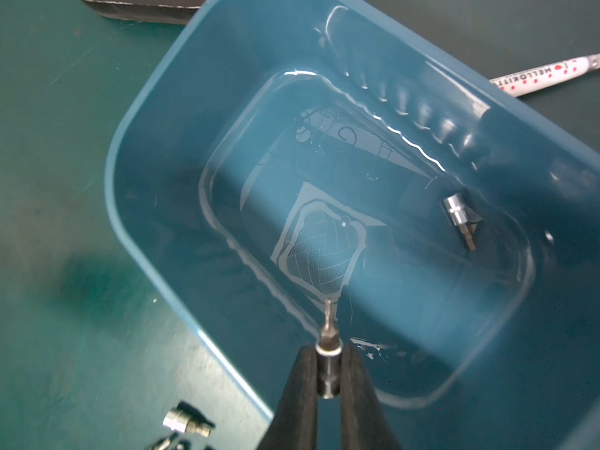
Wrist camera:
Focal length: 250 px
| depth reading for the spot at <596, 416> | 83 millimetres. |
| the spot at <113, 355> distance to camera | 225 millimetres. |
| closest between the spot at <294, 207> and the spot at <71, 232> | The spot at <294, 207>. |
